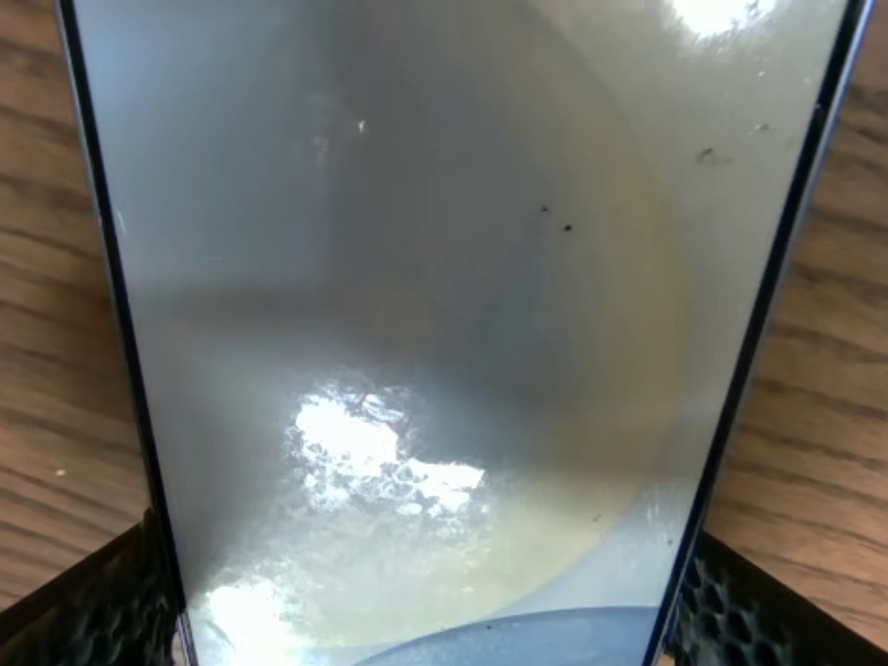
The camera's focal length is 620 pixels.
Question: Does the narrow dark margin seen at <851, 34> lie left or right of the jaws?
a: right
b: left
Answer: a

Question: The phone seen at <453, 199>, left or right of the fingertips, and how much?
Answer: 0.3 cm right

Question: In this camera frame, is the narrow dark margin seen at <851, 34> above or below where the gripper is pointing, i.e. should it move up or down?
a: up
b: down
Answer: a

